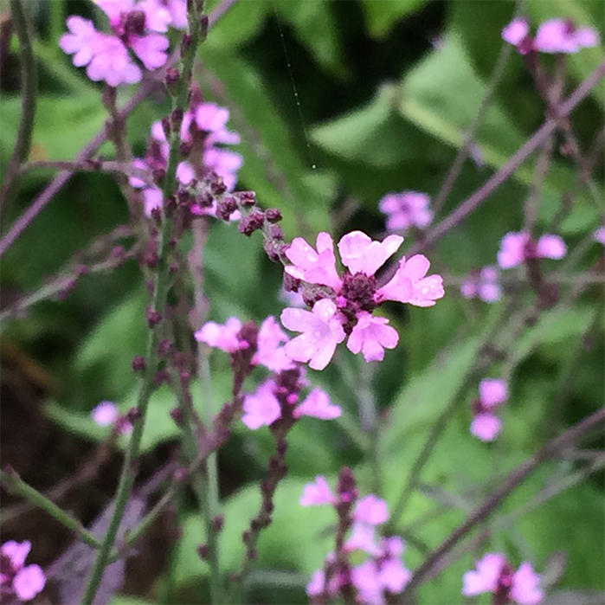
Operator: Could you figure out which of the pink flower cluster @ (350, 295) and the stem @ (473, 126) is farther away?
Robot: the stem
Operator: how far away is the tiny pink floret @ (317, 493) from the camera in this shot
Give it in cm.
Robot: 20.2 cm
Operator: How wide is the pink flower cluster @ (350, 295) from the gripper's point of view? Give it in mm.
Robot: 17 mm
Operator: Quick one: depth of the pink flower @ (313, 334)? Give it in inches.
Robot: 5.3 in
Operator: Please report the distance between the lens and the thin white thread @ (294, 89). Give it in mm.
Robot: 202 mm
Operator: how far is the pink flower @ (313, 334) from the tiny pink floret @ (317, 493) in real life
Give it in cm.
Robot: 7.2 cm
